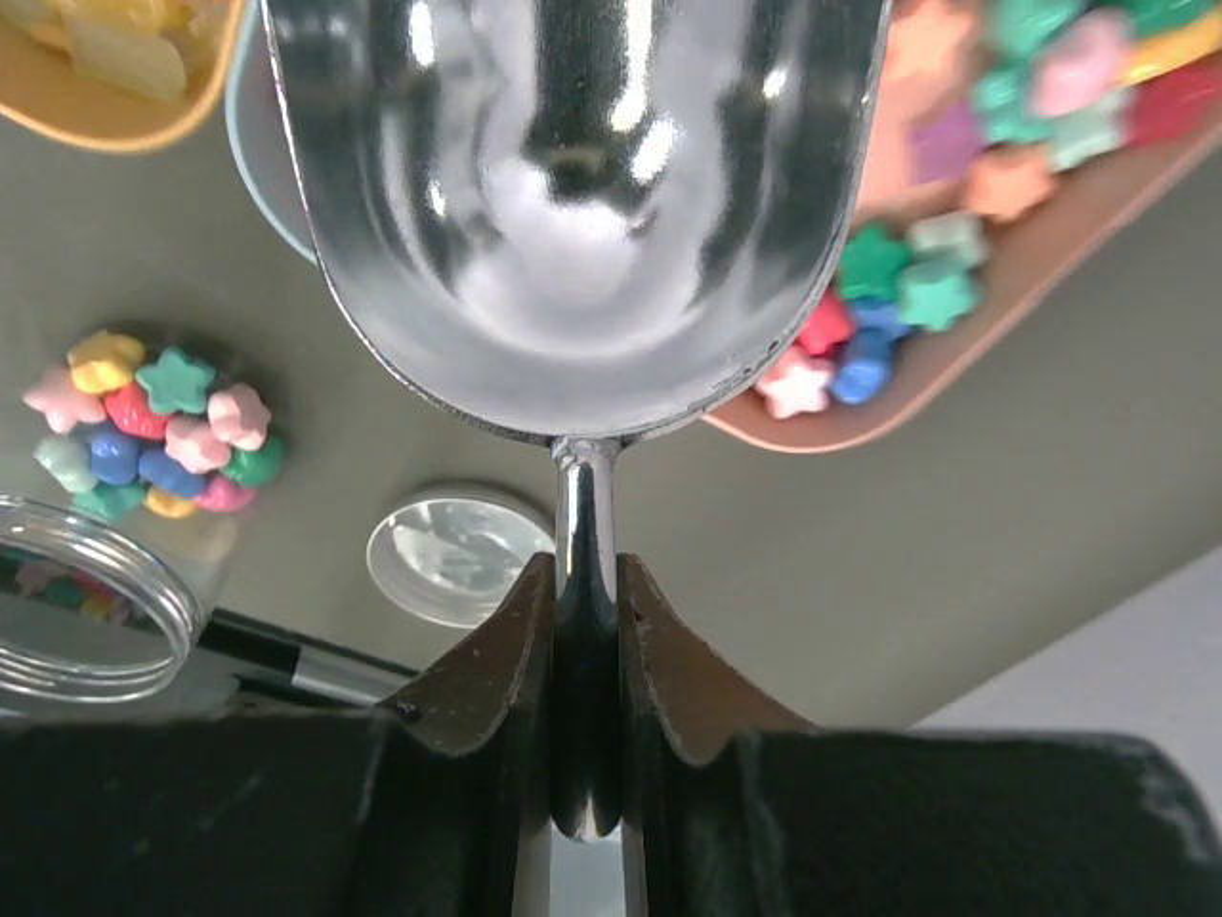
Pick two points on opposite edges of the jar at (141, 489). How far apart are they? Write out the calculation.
Actual size ≈ 12.8 cm
Edges: (141, 327), (141, 696)
Size in the image = 696 - 327 = 369 px
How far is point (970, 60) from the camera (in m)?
0.19
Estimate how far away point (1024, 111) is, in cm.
19.3
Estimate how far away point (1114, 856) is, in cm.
3.1
